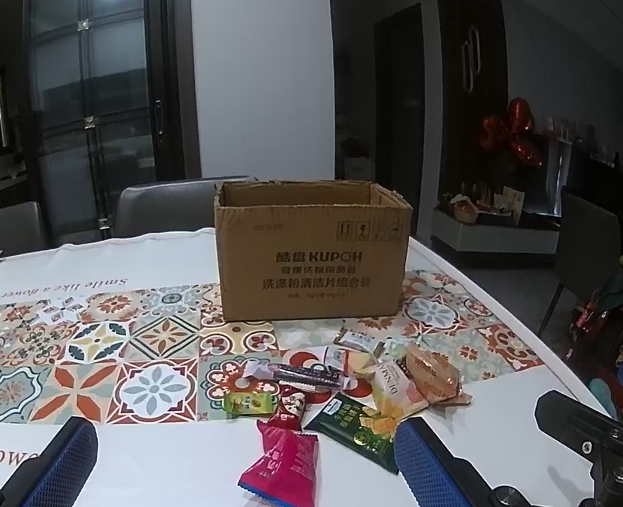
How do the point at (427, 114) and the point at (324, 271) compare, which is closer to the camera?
the point at (324, 271)
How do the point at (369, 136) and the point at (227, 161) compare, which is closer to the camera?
the point at (227, 161)
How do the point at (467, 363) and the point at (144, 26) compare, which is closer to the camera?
the point at (467, 363)
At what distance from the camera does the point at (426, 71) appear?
about 2.56m
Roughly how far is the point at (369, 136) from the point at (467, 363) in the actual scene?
about 3.67m
